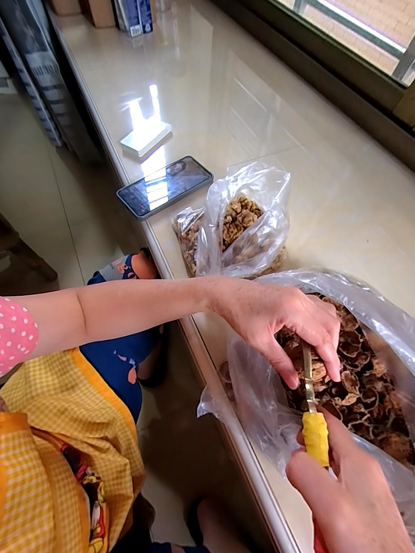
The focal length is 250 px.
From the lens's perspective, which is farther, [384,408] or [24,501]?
[384,408]

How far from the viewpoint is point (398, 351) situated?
216 millimetres

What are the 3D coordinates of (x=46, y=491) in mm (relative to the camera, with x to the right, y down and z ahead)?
(-151, 202, 232)

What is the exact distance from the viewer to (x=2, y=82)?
1.23m

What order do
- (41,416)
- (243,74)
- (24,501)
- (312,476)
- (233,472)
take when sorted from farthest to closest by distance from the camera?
(243,74)
(233,472)
(41,416)
(24,501)
(312,476)

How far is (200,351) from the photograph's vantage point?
325mm

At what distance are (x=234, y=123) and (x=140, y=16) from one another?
635mm

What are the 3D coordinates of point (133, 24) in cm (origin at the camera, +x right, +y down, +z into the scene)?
(-18.8, -63.9, 62.9)

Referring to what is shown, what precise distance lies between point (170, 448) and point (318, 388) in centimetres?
56.7

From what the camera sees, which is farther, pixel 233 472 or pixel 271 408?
pixel 233 472

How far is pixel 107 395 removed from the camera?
0.40 m

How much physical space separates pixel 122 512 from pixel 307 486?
0.35 metres

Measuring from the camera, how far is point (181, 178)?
443 mm

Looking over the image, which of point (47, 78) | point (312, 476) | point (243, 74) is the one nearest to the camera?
point (312, 476)

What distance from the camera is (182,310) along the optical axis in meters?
0.29

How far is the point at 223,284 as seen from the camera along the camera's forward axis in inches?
10.29

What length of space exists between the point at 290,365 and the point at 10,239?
76.7 cm

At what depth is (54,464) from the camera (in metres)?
0.33

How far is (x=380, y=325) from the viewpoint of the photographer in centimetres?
22.0

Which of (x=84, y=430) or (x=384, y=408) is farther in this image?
(x=84, y=430)

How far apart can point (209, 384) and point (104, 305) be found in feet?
0.53

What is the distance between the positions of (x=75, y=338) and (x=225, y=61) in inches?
42.51

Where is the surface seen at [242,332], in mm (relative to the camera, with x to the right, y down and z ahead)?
(35, 55, 244)
